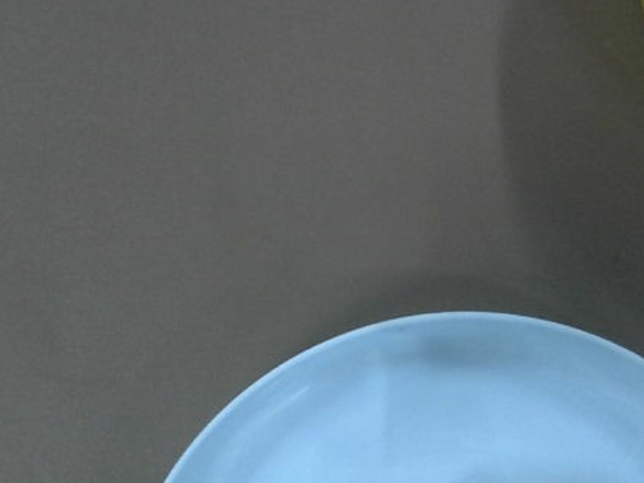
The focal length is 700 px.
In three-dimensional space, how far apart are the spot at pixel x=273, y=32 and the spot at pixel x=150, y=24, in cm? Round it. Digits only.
4
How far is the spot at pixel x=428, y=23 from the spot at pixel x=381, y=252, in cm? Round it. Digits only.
7
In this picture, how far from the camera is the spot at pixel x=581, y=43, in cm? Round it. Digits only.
20
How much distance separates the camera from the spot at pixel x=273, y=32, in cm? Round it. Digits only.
21
